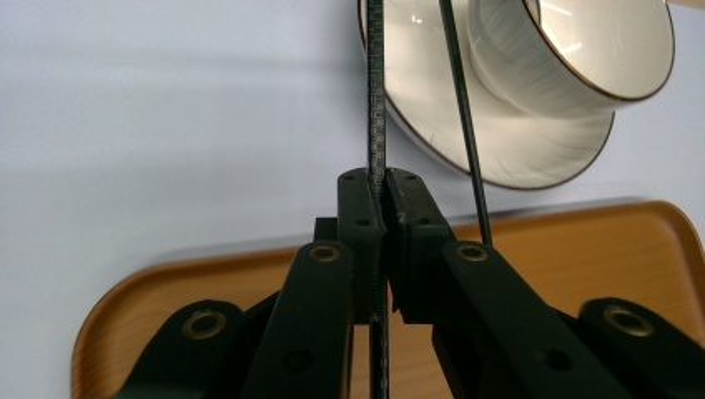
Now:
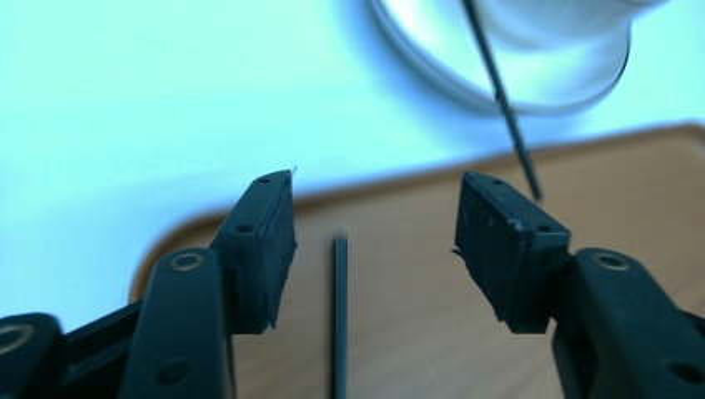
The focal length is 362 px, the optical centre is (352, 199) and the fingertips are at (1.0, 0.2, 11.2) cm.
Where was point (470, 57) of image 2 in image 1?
[451, 114]
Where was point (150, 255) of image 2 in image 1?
[96, 312]
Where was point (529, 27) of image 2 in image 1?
[510, 93]
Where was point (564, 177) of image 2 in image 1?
[523, 245]
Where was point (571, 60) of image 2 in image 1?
[553, 131]
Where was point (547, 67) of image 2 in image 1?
[529, 133]
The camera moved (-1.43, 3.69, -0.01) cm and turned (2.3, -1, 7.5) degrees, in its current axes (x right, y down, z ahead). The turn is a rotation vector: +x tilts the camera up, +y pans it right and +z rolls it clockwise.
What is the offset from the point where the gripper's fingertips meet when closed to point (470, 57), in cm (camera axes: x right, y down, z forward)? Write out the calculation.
Match in image 1: (451, 114)
Lens distortion: small
With the camera's turn undone = (451, 114) rotated by (-2.3, 1, -7.5) degrees = (446, 116)
Parallax in y = 116 − 57 = 59 px
Pixels from centre = 116 − 199 = -83 px
Depth = (focal length × move down − pixels from centre × move ahead) / parallax = (362 × 3.69 − (-83) × (-0.01)) / 59 = (1335.78 − 0.83) / 59 = 1334.95 / 59 = 22.6 cm
Right of the camera = (x − centre x) × depth / focal length = (470 − 352) × 22.6 / 362 = 7.4 cm
Down from the camera = (y − centre y) × depth / focal length = (57 − 199) × 22.6 / 362 = -8.9 cm
From the fingertips = (right, down, depth) − fingertips = (7.4, -8.9, 22.6) − (1.0, 0.2, 11.2) = (6.4, -9.1, 11.4) cm
Between the fingers? no
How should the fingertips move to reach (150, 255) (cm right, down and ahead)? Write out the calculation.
Match in image 1: (96, 312)
Lens distortion: small
With the camera's turn undone = (96, 312) rotated by (-2.3, 1, -7.5) degrees = (119, 359)
Parallax in y = 359 − 255 = 104 px
Pixels from centre = 359 − 199 = 160 px
Depth = (focal length × move down − pixels from centre × move ahead) / parallax = (362 × 3.69 − 160 × (-0.01)) / 104 = (1335.78 − (-1.6)) / 104 = 1337.38 / 104 = 12.9 cm
Right of the camera = (x − centre x) × depth / focal length = (150 − 352) × 12.9 / 362 = -7.2 cm
Down from the camera = (y − centre y) × depth / focal length = (255 − 199) × 12.9 / 362 = 2.0 cm
From the fingertips = (right, down, depth) − fingertips = (-7.2, 2.0, 12.9) − (1.0, 0.2, 11.2) = (-8.2, 1.8, 1.7) cm
Between the fingers? no
